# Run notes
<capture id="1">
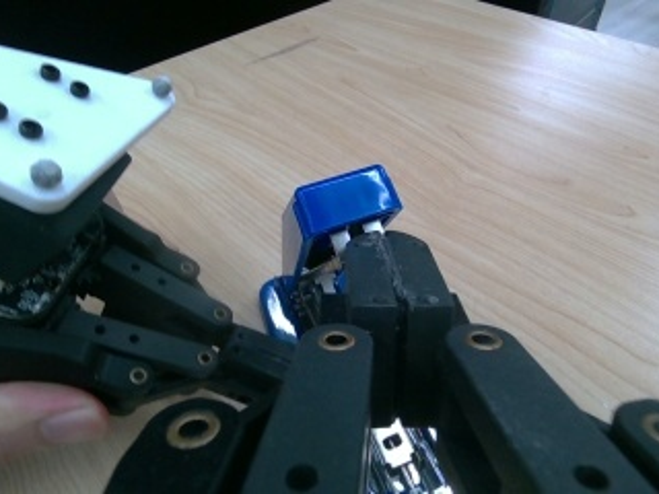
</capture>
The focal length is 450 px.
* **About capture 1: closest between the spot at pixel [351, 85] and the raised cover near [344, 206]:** raised cover near [344, 206]
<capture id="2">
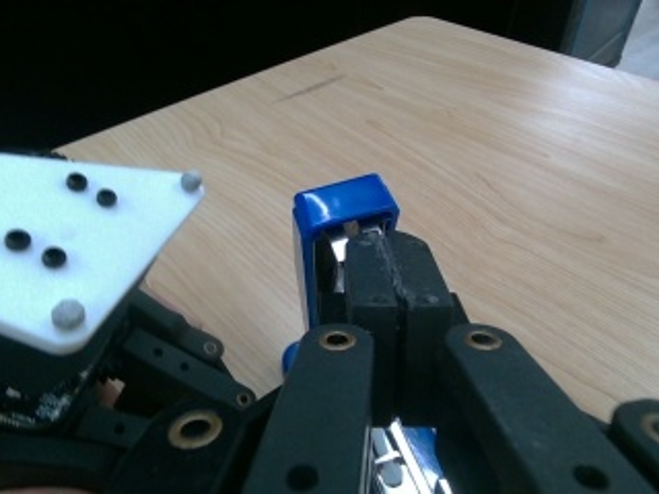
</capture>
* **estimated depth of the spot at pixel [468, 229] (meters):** 0.285
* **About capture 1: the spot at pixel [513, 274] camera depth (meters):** 0.234
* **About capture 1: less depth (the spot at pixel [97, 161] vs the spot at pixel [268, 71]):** spot at pixel [97, 161]
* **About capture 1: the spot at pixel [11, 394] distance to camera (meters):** 0.124
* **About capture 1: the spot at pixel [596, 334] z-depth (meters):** 0.206
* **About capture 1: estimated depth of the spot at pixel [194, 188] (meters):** 0.304
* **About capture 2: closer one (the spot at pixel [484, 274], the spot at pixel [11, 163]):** spot at pixel [11, 163]
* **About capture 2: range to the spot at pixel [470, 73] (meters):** 0.450
